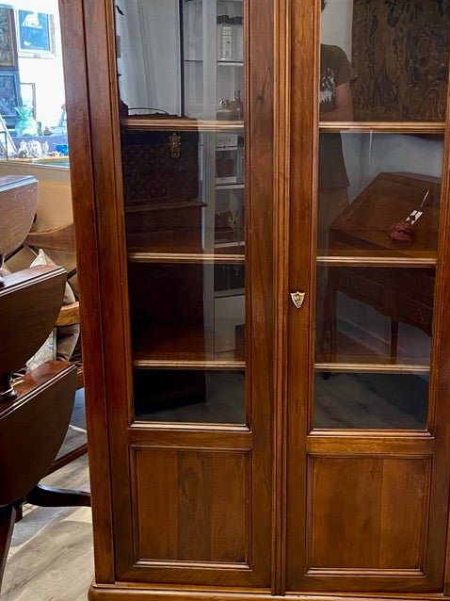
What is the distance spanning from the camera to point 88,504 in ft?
8.08

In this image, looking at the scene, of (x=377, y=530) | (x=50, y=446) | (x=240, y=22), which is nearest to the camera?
(x=240, y=22)

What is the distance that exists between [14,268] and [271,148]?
203 cm

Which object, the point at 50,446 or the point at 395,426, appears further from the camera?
the point at 50,446

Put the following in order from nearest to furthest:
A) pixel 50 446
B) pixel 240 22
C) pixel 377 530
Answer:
pixel 240 22 → pixel 377 530 → pixel 50 446

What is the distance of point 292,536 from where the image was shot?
1862 millimetres

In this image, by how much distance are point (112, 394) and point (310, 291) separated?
1.85 ft

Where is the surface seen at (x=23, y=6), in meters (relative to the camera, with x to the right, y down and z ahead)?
(-2.06, -3.02, 7.21)

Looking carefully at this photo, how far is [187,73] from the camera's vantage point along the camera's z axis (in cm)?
163

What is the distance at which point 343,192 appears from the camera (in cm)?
166

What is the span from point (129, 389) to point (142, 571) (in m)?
0.52

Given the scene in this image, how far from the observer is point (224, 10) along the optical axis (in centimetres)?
155

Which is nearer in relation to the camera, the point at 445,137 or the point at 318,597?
the point at 445,137

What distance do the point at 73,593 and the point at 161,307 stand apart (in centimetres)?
102

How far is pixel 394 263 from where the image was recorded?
1.68 metres

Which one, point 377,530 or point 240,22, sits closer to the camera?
point 240,22

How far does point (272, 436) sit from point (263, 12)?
1017 millimetres

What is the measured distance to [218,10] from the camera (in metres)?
1.56

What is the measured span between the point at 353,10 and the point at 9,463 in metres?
1.54

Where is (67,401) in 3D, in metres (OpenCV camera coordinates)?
(-0.51, 0.33, 2.33)

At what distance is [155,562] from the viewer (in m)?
1.94

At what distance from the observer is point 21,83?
7.43m

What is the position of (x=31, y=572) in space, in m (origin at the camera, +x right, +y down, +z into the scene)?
(-0.61, 0.87, 2.33)
